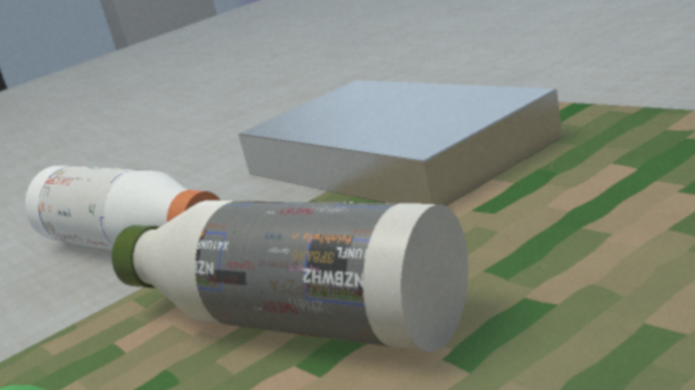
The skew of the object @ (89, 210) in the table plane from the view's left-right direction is 37°.
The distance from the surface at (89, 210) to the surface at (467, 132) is 8.3 inches.
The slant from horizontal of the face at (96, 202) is 53°.
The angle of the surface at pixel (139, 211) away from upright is 29°.
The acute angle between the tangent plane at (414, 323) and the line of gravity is 0°.
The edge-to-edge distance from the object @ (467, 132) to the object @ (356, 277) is 3.2 inches.
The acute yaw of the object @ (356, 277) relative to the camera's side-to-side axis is 30°.
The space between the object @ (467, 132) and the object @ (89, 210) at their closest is 2.9 inches.
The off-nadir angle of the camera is 69°.
